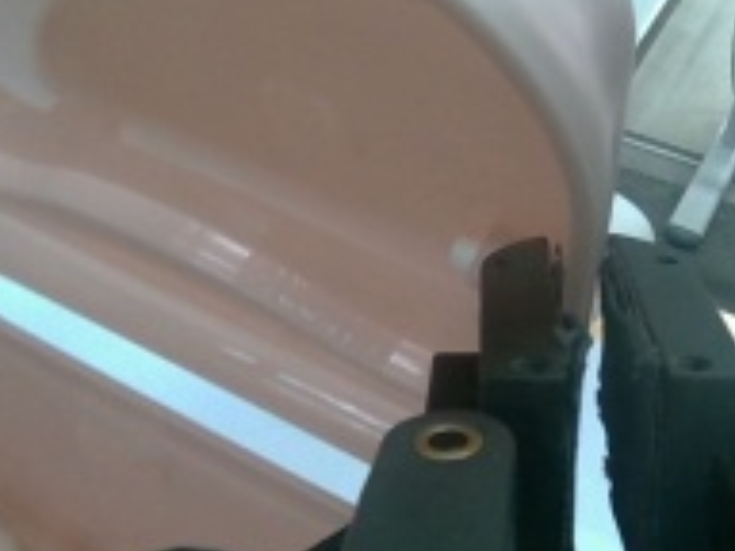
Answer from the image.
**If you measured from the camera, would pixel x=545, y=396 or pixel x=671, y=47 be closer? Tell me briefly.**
Comparing pixel x=545, y=396 and pixel x=671, y=47, the smaller distance from the camera belongs to pixel x=545, y=396.

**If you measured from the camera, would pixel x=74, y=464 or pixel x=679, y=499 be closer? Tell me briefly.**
Comparing pixel x=74, y=464 and pixel x=679, y=499, the smaller distance from the camera belongs to pixel x=679, y=499.

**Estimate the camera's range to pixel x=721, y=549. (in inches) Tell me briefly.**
The camera sees pixel x=721, y=549 at a depth of 2.8 inches.

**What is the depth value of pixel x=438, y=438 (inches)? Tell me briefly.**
The camera is separated from pixel x=438, y=438 by 2.9 inches.

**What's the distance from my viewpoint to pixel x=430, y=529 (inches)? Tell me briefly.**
From the lens, pixel x=430, y=529 is about 2.4 inches away.

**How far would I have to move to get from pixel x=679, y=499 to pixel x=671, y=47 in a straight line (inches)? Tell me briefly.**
A string stretched from pixel x=679, y=499 to pixel x=671, y=47 would measure 84.6 inches.

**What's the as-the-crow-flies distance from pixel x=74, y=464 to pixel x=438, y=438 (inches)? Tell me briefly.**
The distance separating pixel x=74, y=464 and pixel x=438, y=438 is roughly 9.0 inches.

